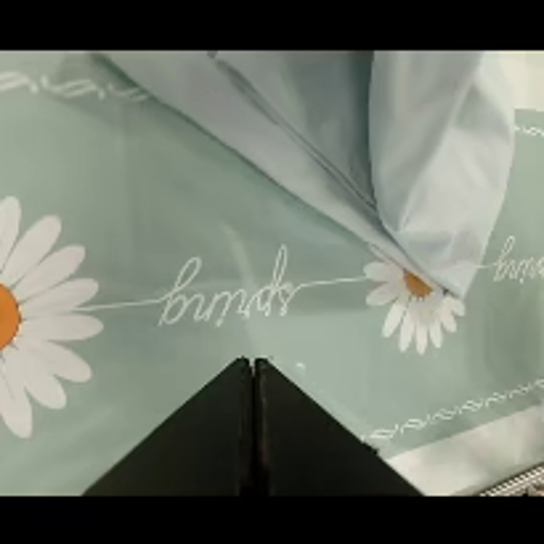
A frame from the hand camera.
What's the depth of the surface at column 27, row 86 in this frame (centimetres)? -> 30.9 cm
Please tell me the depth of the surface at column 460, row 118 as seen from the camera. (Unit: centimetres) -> 51.2 cm
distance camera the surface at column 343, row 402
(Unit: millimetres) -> 430 mm
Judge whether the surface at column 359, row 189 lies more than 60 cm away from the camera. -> no
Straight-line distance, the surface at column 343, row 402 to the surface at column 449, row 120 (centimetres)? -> 23.7 cm
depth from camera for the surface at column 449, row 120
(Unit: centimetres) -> 50.3 cm
